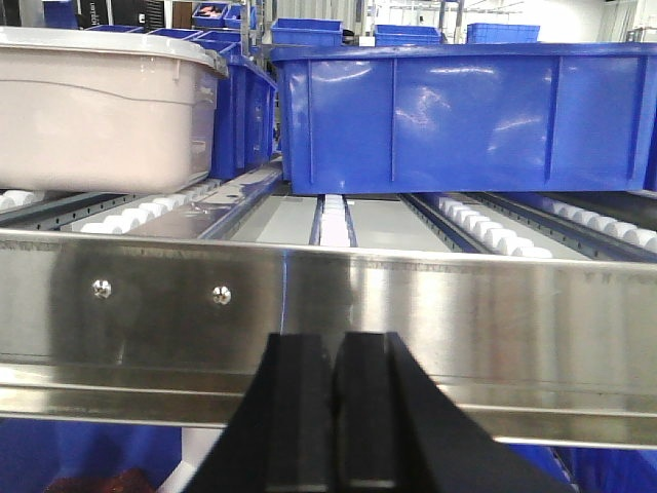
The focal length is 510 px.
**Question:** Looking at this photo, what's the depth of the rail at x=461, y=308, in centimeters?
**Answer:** 24.4

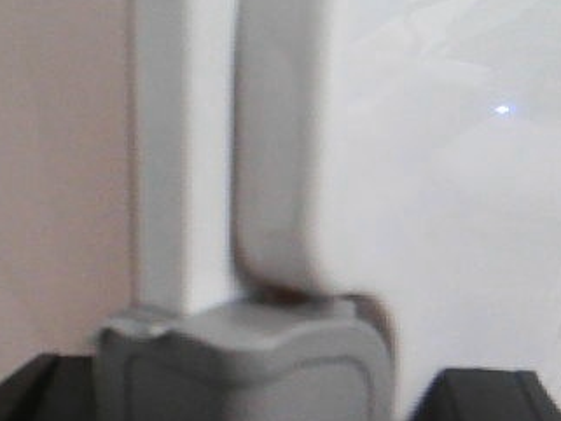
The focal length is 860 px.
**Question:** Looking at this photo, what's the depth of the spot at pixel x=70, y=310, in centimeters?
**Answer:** 10.3

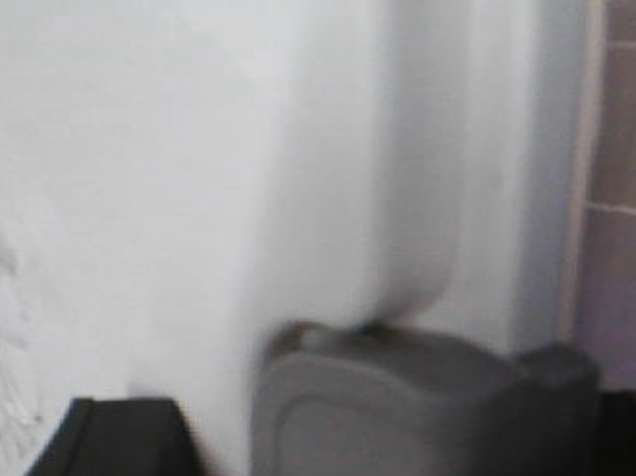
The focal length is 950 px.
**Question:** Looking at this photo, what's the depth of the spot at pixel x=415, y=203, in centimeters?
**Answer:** 8.5

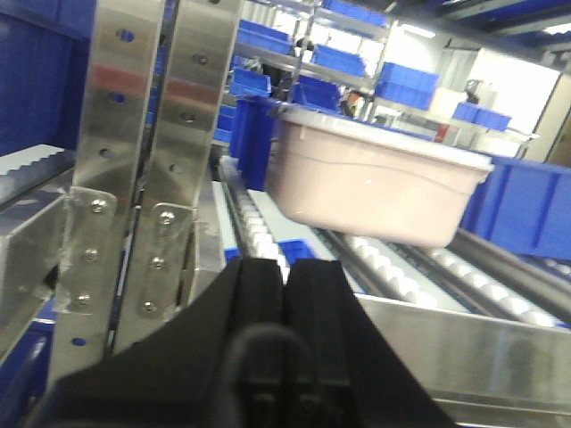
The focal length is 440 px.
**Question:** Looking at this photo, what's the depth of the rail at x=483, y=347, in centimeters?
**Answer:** 36.3

